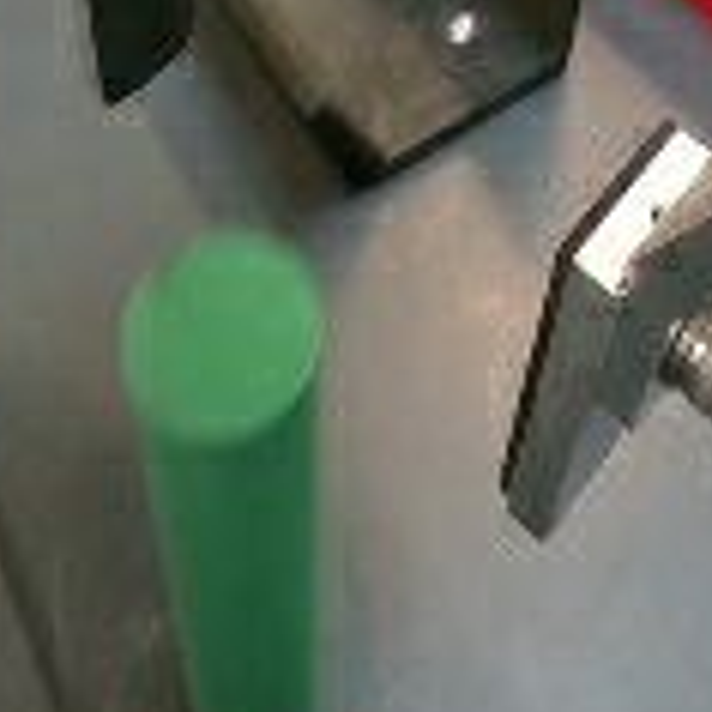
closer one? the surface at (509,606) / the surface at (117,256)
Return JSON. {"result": "surface at (509,606)"}
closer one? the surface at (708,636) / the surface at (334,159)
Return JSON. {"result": "surface at (708,636)"}
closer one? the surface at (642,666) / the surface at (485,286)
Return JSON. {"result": "surface at (642,666)"}
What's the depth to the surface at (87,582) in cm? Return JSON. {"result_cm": 23.9}
